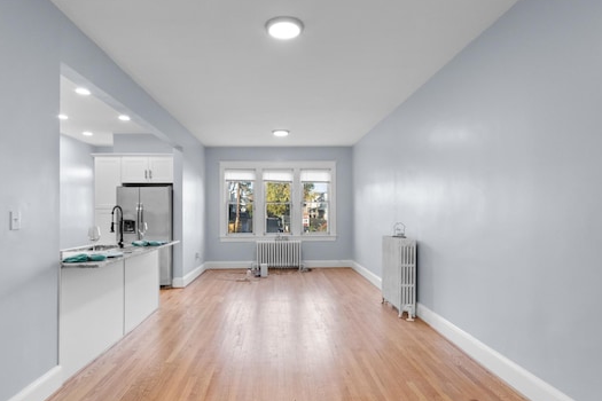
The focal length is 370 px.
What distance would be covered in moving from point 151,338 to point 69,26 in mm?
2875

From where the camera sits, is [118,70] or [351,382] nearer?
[351,382]

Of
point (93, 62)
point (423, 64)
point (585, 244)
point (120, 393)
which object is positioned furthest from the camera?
point (423, 64)

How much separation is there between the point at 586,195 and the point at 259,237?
6626 millimetres

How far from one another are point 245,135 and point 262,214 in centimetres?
201

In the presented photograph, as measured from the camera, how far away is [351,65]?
366 centimetres

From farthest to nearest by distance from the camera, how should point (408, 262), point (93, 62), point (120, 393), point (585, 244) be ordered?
point (408, 262)
point (93, 62)
point (120, 393)
point (585, 244)

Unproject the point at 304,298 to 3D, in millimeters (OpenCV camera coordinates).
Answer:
(46, 1422, 5351)

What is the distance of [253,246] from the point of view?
26.5 feet

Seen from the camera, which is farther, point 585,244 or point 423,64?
point 423,64

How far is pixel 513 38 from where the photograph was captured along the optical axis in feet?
8.69

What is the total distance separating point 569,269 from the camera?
7.09ft

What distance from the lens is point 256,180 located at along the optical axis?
8.17 metres

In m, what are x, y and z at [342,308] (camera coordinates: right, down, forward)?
(0.53, 1.41, 4.80)

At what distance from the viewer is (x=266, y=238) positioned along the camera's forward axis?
812 centimetres

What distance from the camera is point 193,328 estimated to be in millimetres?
3997

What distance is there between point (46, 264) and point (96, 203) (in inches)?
180

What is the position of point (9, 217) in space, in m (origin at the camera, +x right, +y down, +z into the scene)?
(-1.70, 0.10, 2.13)

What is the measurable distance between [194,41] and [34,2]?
1.11 metres

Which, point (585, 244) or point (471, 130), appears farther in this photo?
point (471, 130)

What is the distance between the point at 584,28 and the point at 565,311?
1.61m

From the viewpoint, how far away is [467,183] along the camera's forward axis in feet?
10.8

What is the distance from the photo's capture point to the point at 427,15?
9.00 feet
